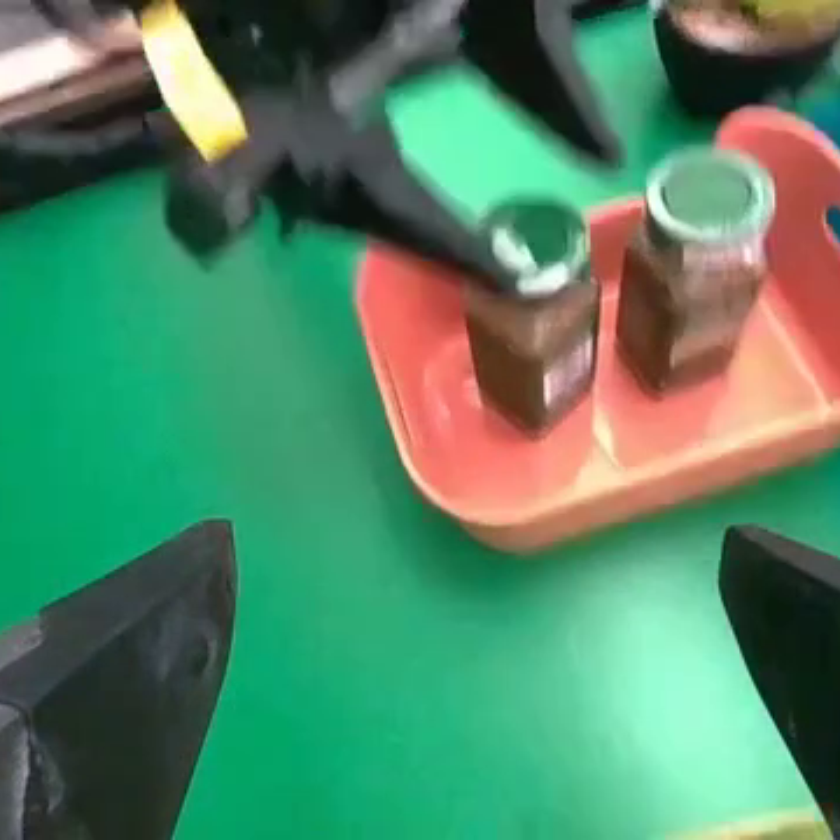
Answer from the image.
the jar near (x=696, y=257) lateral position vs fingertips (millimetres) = right 89
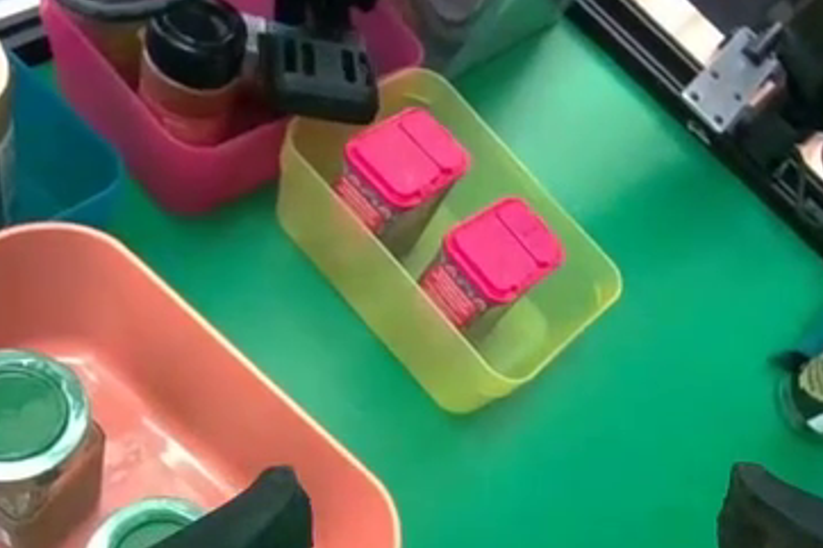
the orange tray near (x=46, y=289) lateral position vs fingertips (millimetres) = left 182
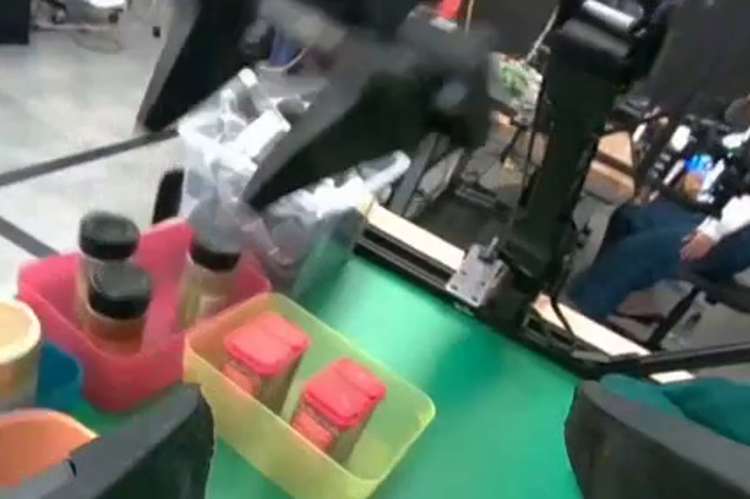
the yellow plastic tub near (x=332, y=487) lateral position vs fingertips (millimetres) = left 13
